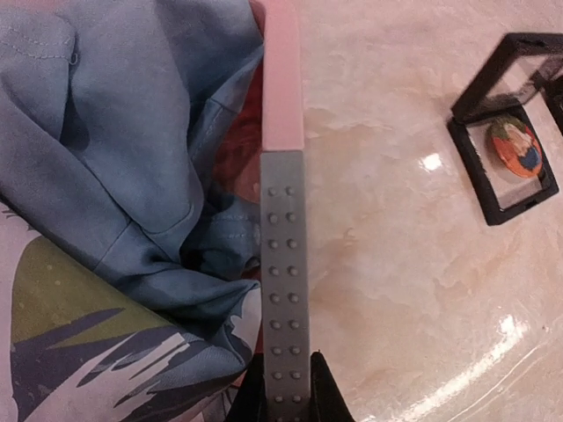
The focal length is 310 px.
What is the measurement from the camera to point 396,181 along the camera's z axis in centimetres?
16.3

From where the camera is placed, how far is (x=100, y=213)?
9.1 centimetres

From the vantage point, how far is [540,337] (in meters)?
0.143

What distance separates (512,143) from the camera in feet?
0.500

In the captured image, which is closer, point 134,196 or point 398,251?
point 134,196

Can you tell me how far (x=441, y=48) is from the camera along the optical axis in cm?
18.2

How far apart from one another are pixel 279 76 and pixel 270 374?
0.077 m

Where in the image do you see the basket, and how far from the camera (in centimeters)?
(283, 70), 7.9 centimeters

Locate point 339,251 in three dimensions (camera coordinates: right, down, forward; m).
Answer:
(0.030, 0.020, 0.157)

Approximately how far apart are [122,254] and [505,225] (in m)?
0.201

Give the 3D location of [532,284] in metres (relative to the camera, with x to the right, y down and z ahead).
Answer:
(0.160, 0.047, 0.150)

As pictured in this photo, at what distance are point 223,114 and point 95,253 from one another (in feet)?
0.227

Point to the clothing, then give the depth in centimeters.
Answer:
[132, 132], 8.6 centimeters

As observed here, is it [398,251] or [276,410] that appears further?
[398,251]

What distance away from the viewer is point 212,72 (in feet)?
0.344

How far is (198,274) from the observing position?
0.109m

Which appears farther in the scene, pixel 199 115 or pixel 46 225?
pixel 199 115

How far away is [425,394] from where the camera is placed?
14.0 centimetres

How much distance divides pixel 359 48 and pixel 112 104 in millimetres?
160
